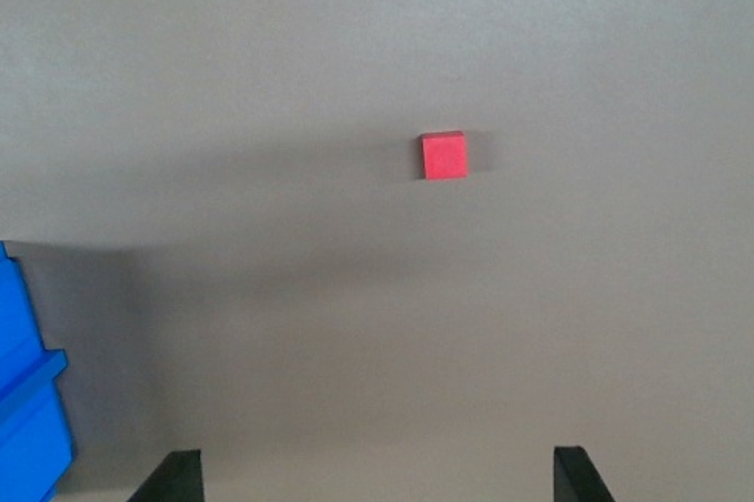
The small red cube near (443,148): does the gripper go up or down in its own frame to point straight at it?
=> up
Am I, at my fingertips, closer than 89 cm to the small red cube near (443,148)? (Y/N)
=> Y
